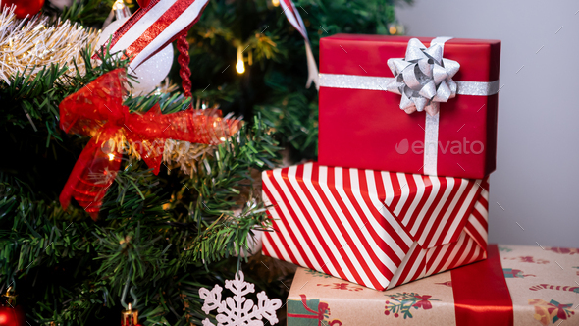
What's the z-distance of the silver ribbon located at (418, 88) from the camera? 77.3 centimetres
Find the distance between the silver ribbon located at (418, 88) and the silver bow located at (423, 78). 1.4 centimetres
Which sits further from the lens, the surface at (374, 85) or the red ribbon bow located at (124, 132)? The surface at (374, 85)
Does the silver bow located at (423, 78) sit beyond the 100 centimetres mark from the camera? Nope
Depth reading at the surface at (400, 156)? 81.9 centimetres
